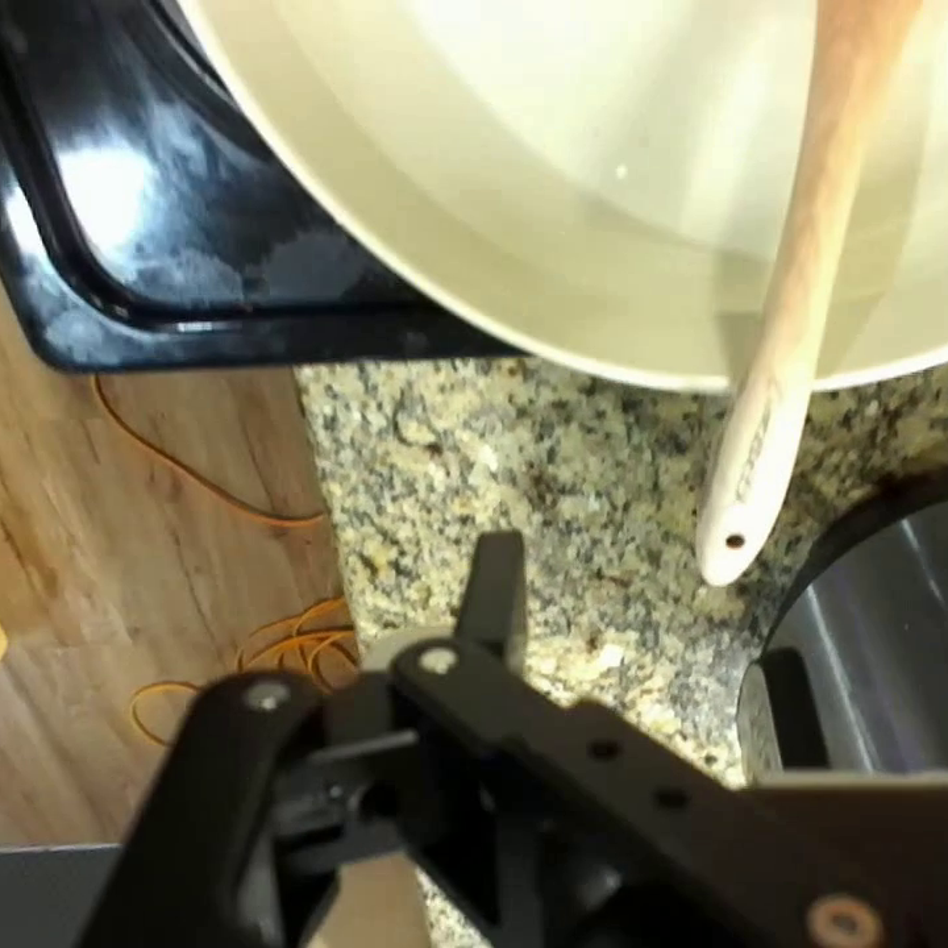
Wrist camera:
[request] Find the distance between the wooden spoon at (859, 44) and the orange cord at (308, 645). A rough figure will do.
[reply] About 166 centimetres
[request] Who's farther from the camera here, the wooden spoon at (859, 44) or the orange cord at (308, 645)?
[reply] The orange cord
